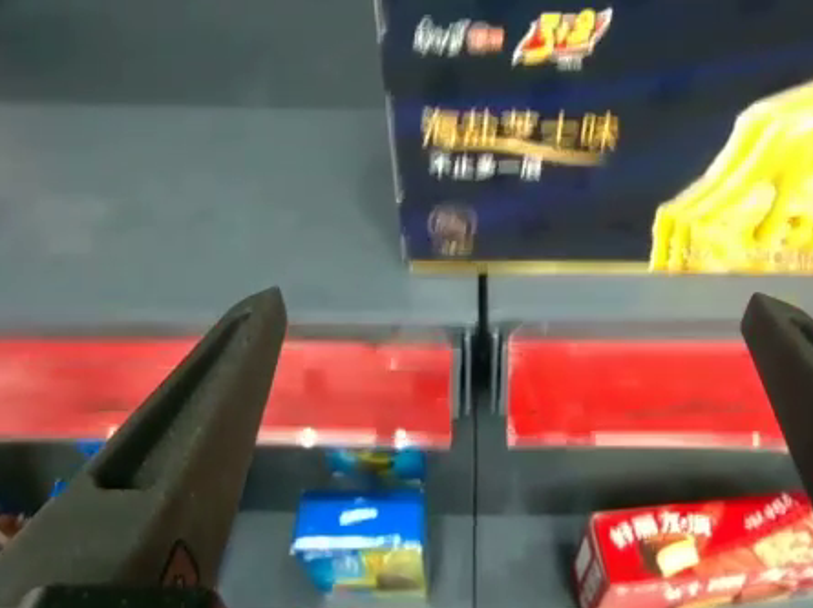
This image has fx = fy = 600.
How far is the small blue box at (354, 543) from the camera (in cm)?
44.4
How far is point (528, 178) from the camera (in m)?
0.193
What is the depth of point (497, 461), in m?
0.599
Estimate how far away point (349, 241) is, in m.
0.236
